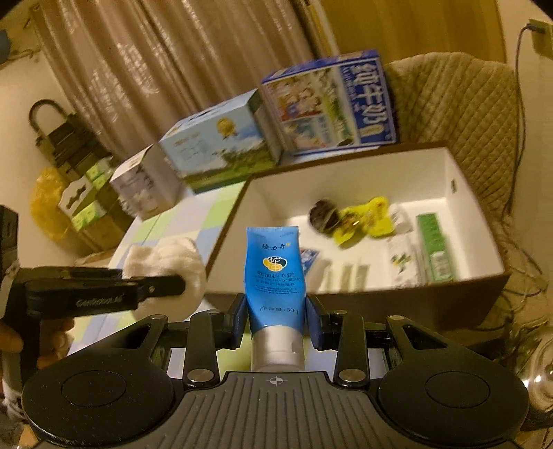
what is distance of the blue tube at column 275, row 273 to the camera About 15.2 cm from the camera.
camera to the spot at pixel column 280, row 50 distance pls Around 114.0 cm.
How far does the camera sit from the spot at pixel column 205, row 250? I'd estimate 55.0 cm.
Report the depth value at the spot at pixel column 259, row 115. 57.6 cm from the camera.
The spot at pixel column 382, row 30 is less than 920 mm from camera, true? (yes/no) Yes.
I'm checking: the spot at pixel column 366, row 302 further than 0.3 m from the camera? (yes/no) No.
